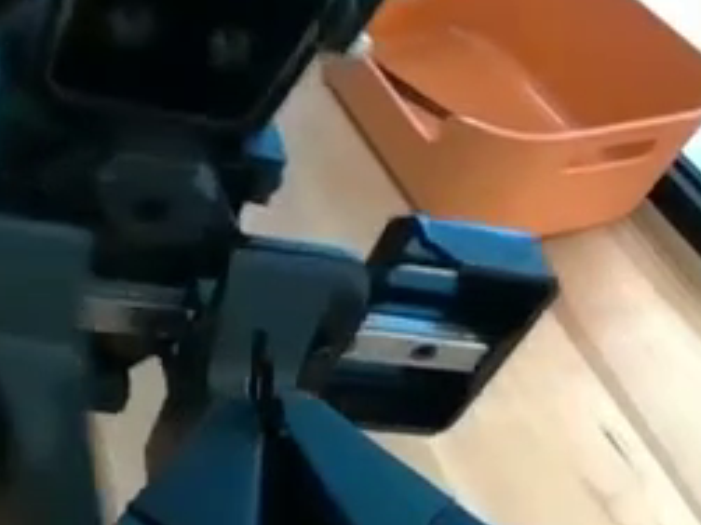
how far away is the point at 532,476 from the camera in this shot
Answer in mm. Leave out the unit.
373

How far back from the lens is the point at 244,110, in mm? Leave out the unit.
169

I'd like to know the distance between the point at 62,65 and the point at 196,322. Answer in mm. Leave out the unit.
53

